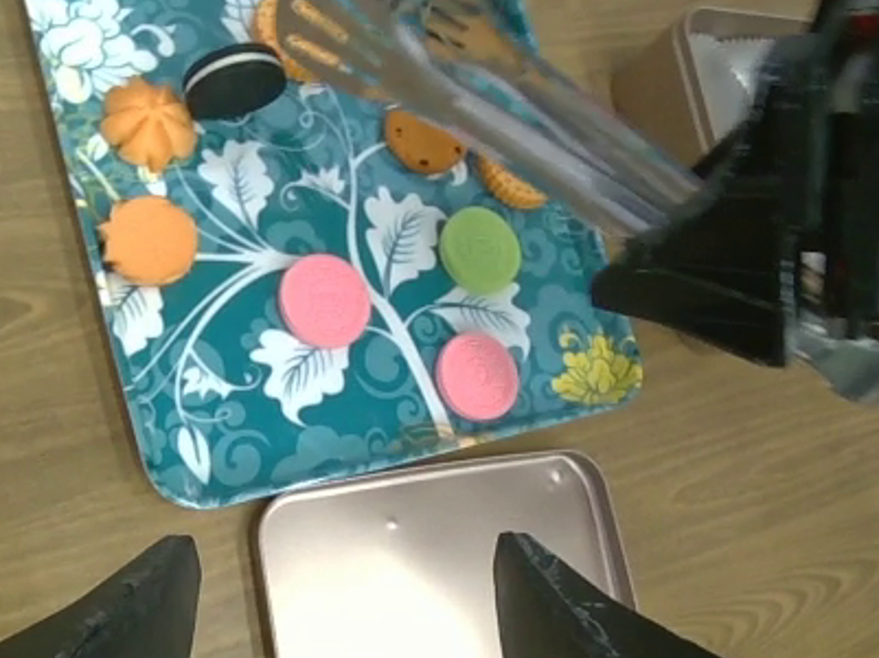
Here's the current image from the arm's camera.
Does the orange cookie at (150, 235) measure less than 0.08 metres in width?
Yep.
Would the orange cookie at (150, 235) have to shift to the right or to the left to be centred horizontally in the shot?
Right.
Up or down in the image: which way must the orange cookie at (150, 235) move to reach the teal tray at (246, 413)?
Down.
